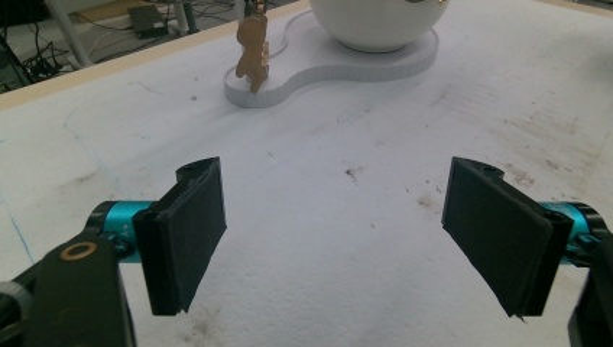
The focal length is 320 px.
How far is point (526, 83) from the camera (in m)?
0.31
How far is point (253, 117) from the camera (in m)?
0.26
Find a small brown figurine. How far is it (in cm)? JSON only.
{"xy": [252, 67], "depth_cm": 24.7}
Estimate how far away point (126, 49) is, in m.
1.74
